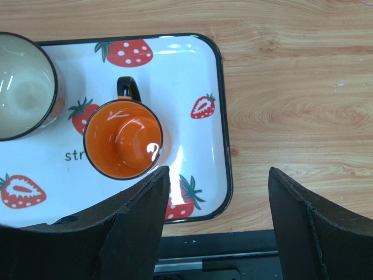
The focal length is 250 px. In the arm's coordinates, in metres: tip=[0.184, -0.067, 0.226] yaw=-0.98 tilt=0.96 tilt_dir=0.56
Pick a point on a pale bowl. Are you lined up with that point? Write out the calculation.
Pale bowl: pixel (6, 84)
Going straight down, the gripper lands at: (211, 168)
Gap right in the image ≈ -0.277 m
Gap up in the image ≈ 0.109 m
Image right, in the arm's axes = (cos(yaw), sin(yaw)) = (cos(-0.98), sin(-0.98)) = (0.557, -0.830)
Image up, in the arm's axes = (-sin(yaw), cos(yaw)) = (0.830, 0.557)
Move = gap right × image right + gap up × image up = -0.277 × (0.557, -0.830) + 0.109 × (0.830, 0.557) = (-0.064, 0.291) m
Goal = tip + move = (0.184, -0.067) + (-0.064, 0.291) = (0.120, 0.224) m
Length of the move = √((-0.064)² + 0.291²) = 0.298 m
Lined up (within 0.02 m)? 0.298 ≥ 0.02, so no
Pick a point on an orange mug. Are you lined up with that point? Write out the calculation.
Orange mug: pixel (123, 138)
Going straight down, the gripper lands at: (211, 168)
Gap right in the image ≈ -0.126 m
Gap up in the image ≈ 0.041 m
Image right, in the arm's axes = (cos(yaw), sin(yaw)) = (cos(-0.98), sin(-0.98)) = (0.557, -0.830)
Image up, in the arm's axes = (-sin(yaw), cos(yaw)) = (0.830, 0.557)
Move = gap right × image right + gap up × image up = -0.126 × (0.557, -0.830) + 0.041 × (0.830, 0.557) = (-0.036, 0.127) m
Goal = tip + move = (0.184, -0.067) + (-0.036, 0.127) = (0.148, 0.060) m
Length of the move = √((-0.036)² + 0.127²) = 0.132 m
Lined up (within 0.02 m)? 0.132 ≥ 0.02, so no
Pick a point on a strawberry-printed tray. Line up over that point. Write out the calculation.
Strawberry-printed tray: pixel (224, 117)
Going straight down, the gripper lands at: (211, 168)
Gap right in the image ≈ 0.016 m
Gap up in the image ≈ 0.075 m
Image right, in the arm's axes = (cos(yaw), sin(yaw)) = (cos(-0.98), sin(-0.98)) = (0.557, -0.830)
Image up, in the arm's axes = (-sin(yaw), cos(yaw)) = (0.830, 0.557)
Move = gap right × image right + gap up × image up = 0.016 × (0.557, -0.830) + 0.075 × (0.830, 0.557) = (0.071, 0.028) m
Goal = tip + move = (0.184, -0.067) + (0.071, 0.028) = (0.255, -0.039) m
Length of the move = √(0.071² + 0.028²) = 0.076 m
Lined up already (within 0.02 m)? 0.076 ≥ 0.02, so no
